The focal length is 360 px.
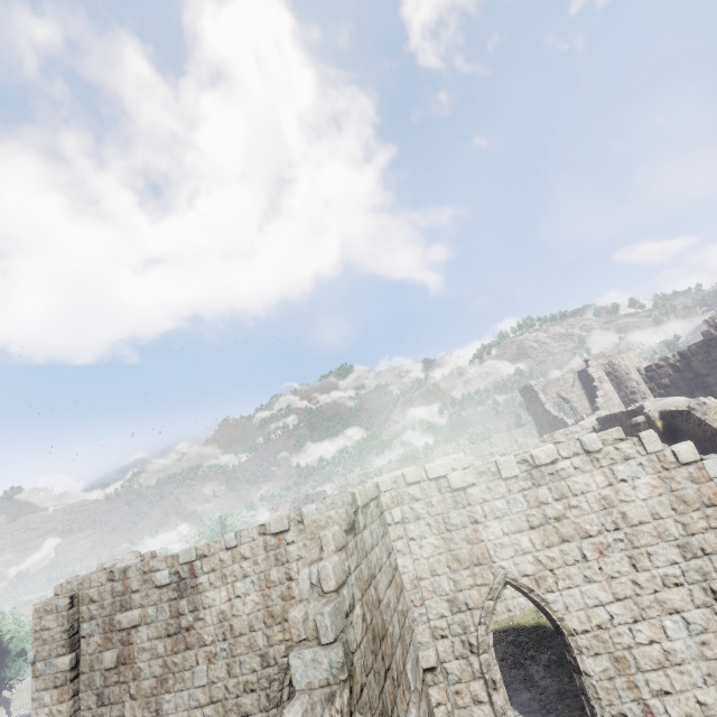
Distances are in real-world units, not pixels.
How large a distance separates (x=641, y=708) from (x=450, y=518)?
4797 millimetres

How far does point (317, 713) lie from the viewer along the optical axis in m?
4.27

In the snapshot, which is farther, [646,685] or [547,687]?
[547,687]

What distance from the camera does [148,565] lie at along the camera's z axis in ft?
34.4

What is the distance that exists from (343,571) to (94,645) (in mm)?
9923

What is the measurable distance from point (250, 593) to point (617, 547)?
896 centimetres

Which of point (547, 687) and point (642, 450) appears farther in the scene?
point (547, 687)

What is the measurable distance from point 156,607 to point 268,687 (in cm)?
384

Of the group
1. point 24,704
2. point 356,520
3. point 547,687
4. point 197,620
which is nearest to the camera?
point 356,520

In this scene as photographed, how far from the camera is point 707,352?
15312 millimetres

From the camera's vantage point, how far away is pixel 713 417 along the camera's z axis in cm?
1016

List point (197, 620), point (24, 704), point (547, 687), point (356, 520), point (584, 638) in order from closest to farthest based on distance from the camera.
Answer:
point (356, 520) → point (584, 638) → point (197, 620) → point (547, 687) → point (24, 704)

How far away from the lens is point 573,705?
974 cm

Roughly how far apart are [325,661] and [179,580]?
7.69 meters

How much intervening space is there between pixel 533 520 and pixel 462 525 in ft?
5.34

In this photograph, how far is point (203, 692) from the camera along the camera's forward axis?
30.1ft

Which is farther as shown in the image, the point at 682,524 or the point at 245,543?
the point at 245,543

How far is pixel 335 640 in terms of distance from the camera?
4.71 metres

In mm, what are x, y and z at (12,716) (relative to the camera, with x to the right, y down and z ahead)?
(-41846, 43338, 43406)

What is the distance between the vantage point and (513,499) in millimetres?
8555

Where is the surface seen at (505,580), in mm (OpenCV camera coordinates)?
(3358, 5069, 8172)

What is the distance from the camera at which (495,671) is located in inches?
309

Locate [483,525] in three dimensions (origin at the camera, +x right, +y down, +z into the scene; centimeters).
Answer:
(298, 400, 855)
